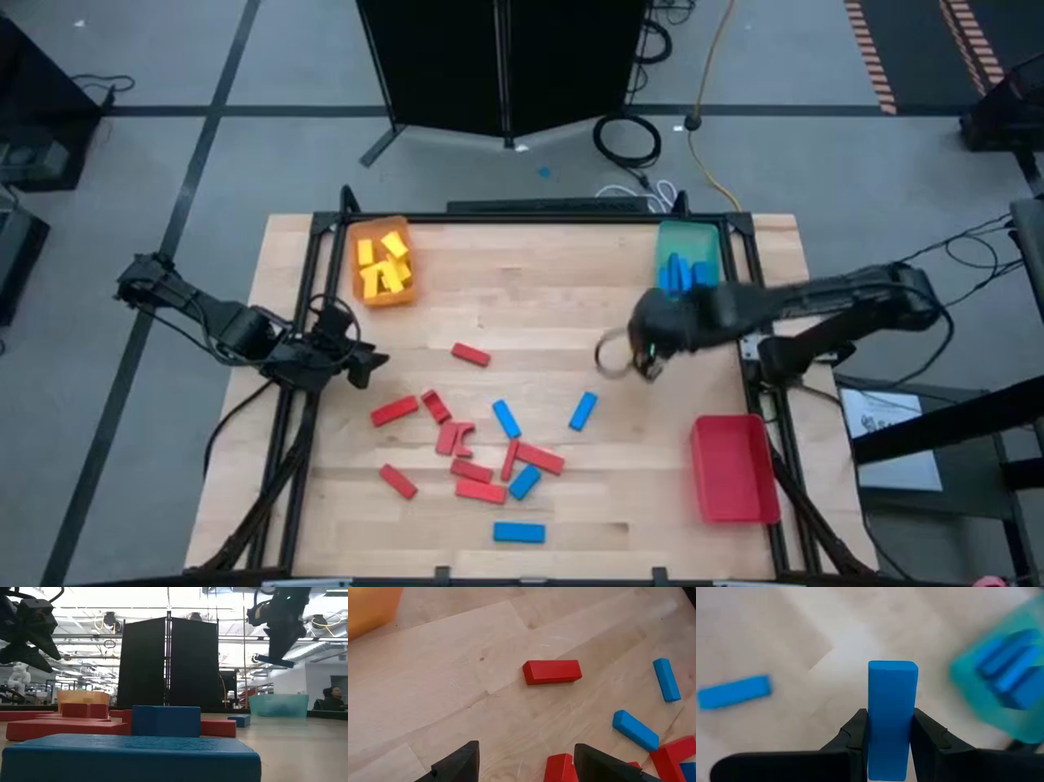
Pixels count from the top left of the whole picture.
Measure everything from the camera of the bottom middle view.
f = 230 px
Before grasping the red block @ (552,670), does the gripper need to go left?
No.
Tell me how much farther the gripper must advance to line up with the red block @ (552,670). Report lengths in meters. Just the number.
0.174
